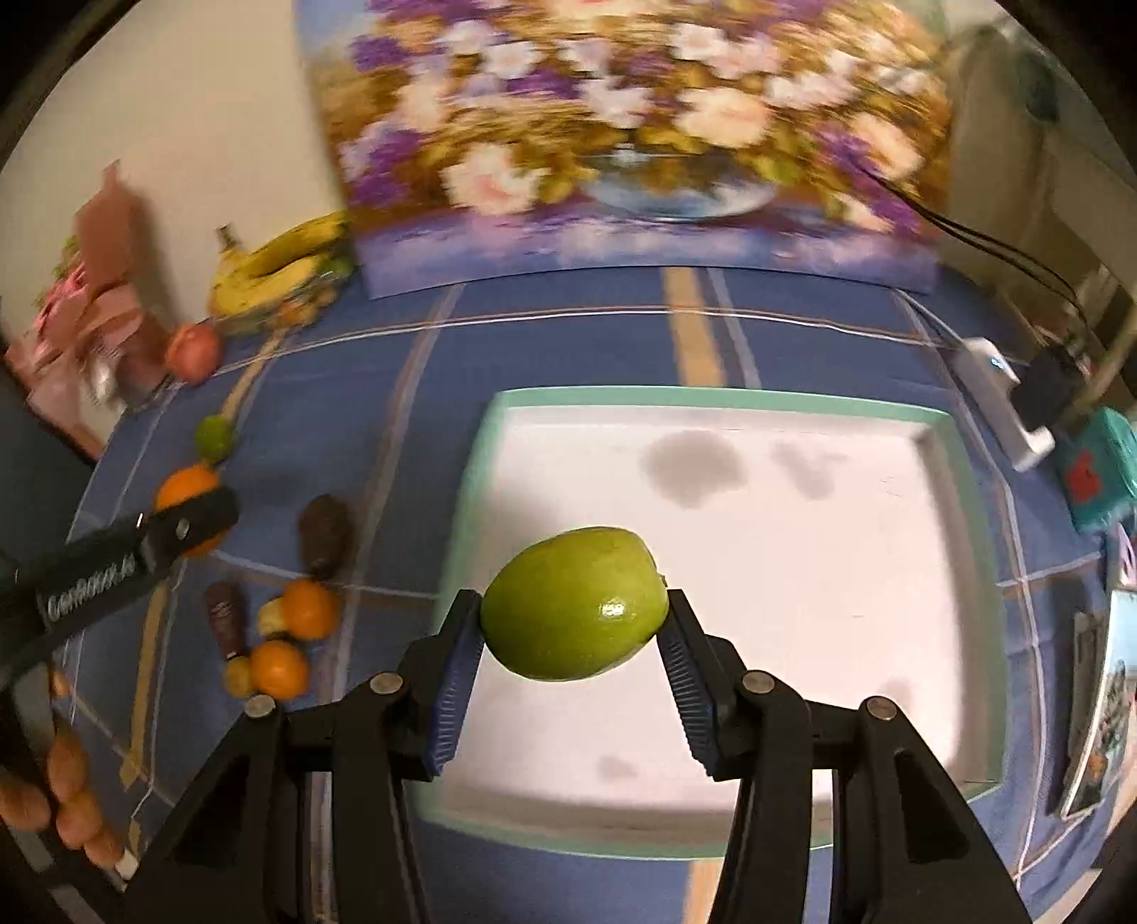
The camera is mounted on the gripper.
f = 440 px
Prompt: From the viewpoint of someone facing the lens, which side is the flower painting on when compared to the orange at x=310, y=604, right or left?
Options: right | left
Response: left

Prompt: Which way, right or left, would the flower painting travel in the picture if someone kicked it straight away from the orange at x=310, y=604?
Options: left | right
Response: right

Prompt: Suppose a haze effect is added that grows stronger toward the bottom of the picture; which of the dark brown wrinkled fruit at x=325, y=521 or the flower painting looks hazier?
Options: the dark brown wrinkled fruit | the flower painting
Response: the dark brown wrinkled fruit

Prompt: Scanning the photo bottom row first and moving up, which gets encountered earlier, the flower painting or the green fruit at x=582, y=598?
Options: the flower painting | the green fruit
Response: the green fruit

Prompt: For someone behind the camera facing the same way, is the dark brown wrinkled fruit at x=325, y=521 on their right-hand side?
Options: no | yes
Response: no

